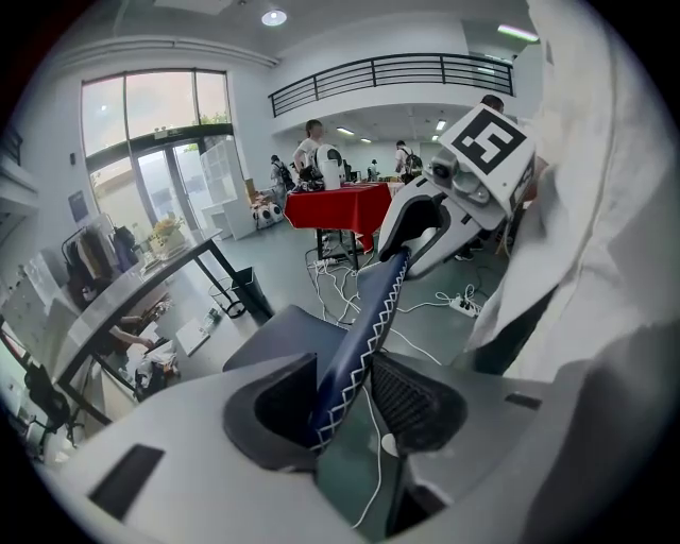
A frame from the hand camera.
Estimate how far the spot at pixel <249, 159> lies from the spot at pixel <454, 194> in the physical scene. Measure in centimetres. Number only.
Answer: 516
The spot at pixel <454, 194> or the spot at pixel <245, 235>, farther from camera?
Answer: spot at pixel <245, 235>
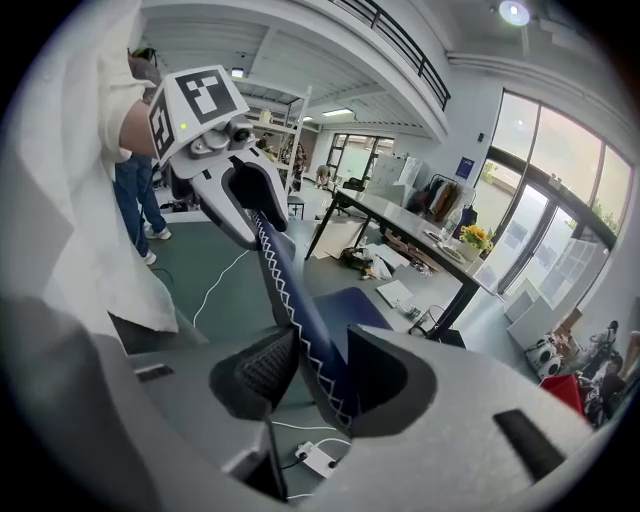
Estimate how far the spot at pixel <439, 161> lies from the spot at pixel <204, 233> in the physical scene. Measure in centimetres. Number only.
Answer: 478
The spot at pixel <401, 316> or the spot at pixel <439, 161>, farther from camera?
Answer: spot at pixel <439, 161>
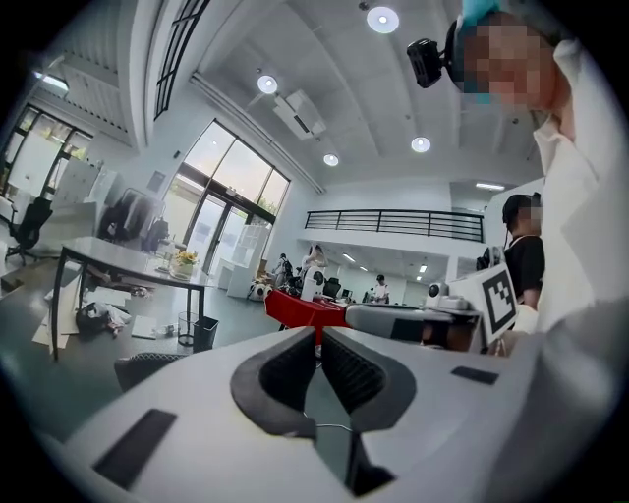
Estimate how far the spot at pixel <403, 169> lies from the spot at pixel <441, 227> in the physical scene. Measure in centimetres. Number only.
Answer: 265
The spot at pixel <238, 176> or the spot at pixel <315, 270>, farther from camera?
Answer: spot at pixel <238, 176>
